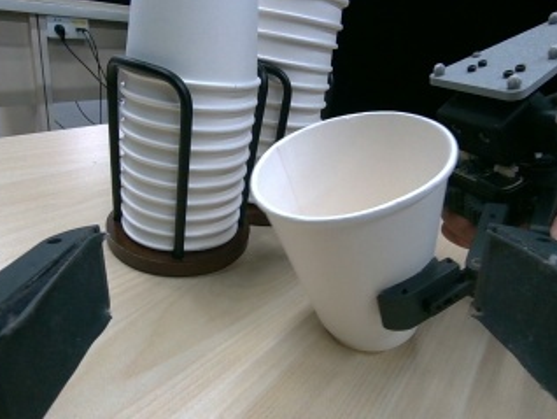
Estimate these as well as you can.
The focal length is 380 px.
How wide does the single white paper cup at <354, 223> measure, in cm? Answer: 8.5 centimetres
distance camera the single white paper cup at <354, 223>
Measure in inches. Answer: 5.9 inches
